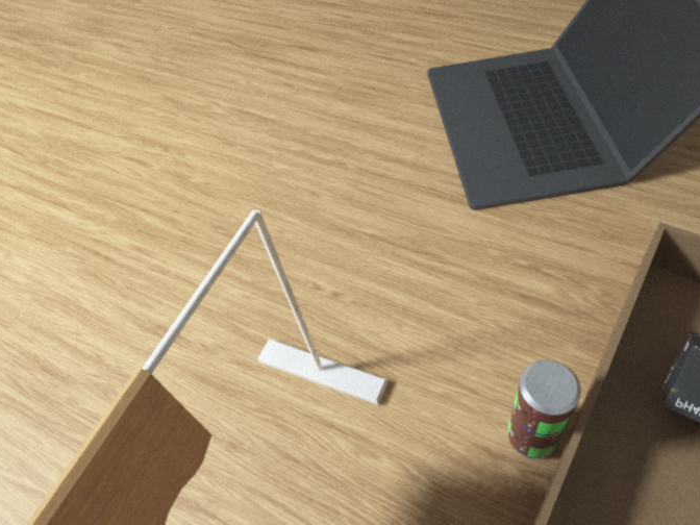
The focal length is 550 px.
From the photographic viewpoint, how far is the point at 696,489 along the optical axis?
53.6 centimetres

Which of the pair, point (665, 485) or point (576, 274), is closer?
point (665, 485)

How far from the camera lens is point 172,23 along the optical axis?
1.223 metres

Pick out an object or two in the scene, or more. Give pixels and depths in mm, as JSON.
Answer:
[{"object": "can", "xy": [543, 407], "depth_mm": 476}, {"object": "laptop", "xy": [588, 99], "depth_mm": 871}]

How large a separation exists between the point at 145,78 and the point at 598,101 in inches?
32.97

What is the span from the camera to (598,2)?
885 mm

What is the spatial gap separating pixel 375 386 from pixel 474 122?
47.7cm

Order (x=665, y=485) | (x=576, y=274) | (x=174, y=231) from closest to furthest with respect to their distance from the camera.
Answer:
(x=665, y=485)
(x=576, y=274)
(x=174, y=231)

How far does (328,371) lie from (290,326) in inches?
3.60

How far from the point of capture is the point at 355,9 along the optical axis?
3.809 ft

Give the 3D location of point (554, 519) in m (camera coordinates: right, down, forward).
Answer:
(0.203, 0.254, 0.539)

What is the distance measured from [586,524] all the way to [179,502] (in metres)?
0.422

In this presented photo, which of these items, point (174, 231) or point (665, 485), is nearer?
point (665, 485)

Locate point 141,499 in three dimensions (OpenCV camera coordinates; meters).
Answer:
(-0.144, 0.164, 0.390)

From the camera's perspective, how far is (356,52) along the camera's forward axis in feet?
3.503

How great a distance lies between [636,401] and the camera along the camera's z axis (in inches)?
23.42

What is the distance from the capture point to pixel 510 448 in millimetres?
589

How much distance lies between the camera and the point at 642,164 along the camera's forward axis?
753mm
